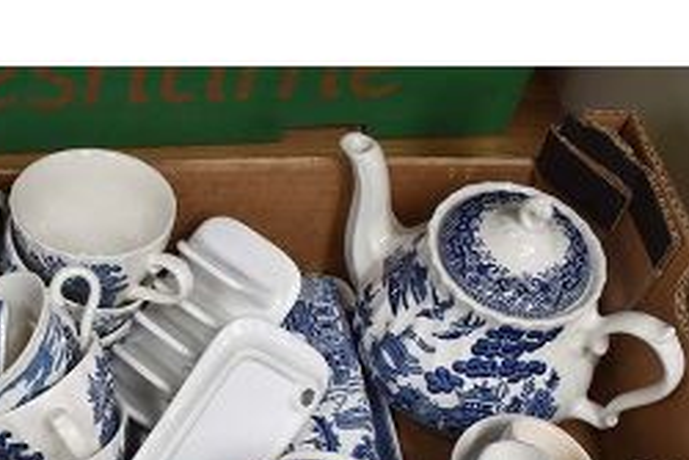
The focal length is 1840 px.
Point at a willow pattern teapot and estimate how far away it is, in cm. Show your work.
Pixel: (486, 304)
Edge pixels: (345, 230), (662, 398)
Span in pixels = sqrt((662 - 345)**2 + (398 - 230)**2) = 359 px
True span ~ 18.5 cm
Depth = focal length * true span / span in pixels = 1840 * 18.5 / 359 = 94.8 cm
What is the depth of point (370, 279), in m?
1.003
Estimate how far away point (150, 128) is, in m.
1.114
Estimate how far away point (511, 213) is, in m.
0.939
